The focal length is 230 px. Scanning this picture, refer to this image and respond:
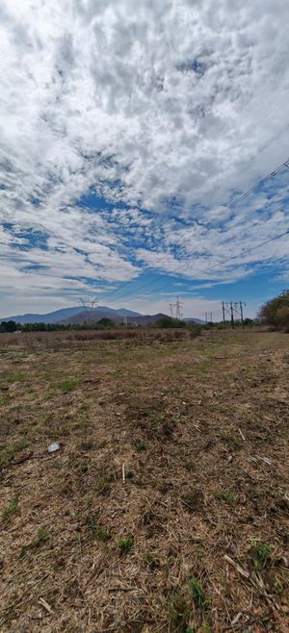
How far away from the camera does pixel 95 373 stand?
942 cm

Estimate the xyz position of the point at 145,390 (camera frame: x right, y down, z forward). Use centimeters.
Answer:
(4, 226, 693)

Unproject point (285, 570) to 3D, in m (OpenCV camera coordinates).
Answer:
(1.15, 2.08, 1.85)

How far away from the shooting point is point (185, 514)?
2.43 meters

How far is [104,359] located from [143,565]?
37.0 feet

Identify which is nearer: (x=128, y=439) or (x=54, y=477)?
(x=54, y=477)

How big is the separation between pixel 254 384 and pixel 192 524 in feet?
18.5

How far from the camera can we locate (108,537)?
2.21 m

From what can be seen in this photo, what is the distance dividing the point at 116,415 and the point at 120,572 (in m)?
3.28

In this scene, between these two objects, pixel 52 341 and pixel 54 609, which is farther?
pixel 52 341

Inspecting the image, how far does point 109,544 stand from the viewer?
83.9 inches

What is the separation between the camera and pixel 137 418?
4.89 metres

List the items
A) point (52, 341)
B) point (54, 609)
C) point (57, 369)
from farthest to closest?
1. point (52, 341)
2. point (57, 369)
3. point (54, 609)

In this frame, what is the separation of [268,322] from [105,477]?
4801 cm

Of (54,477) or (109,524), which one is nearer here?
(109,524)

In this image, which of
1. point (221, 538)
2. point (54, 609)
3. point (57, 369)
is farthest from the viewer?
point (57, 369)

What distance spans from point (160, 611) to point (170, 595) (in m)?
0.12

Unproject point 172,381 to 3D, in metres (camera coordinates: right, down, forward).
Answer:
(0.97, 2.23, 7.75)

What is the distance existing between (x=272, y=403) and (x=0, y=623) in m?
5.67

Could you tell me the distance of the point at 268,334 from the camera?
107 ft

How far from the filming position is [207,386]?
7.03 metres

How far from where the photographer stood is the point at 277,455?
3.46m

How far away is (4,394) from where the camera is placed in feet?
22.5
